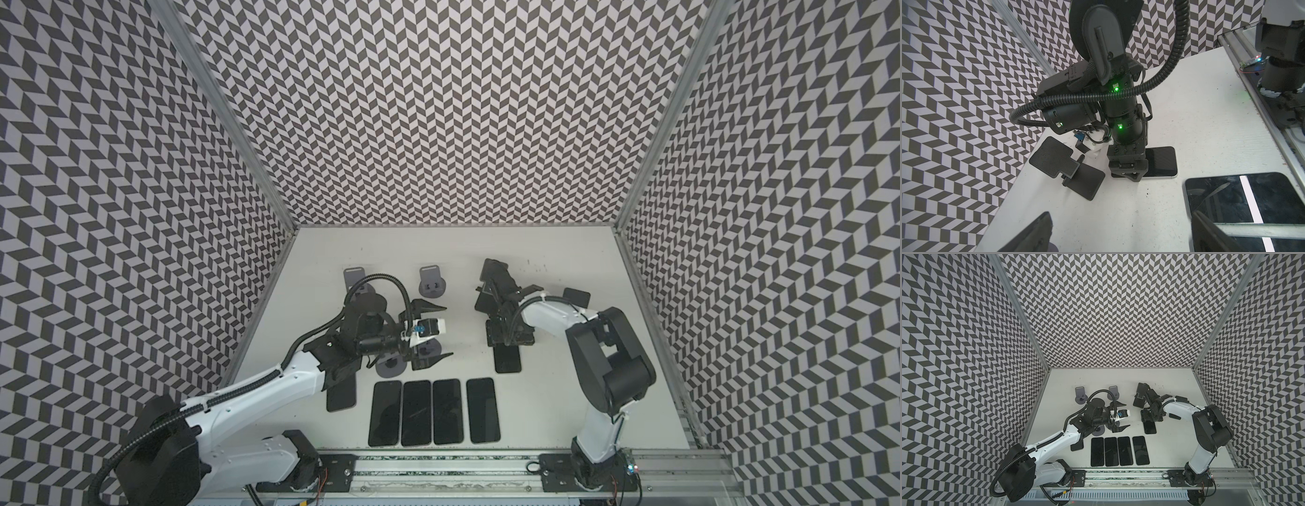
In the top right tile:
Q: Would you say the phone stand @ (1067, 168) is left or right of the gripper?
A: left
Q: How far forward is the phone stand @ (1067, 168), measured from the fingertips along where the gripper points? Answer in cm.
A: 17.7
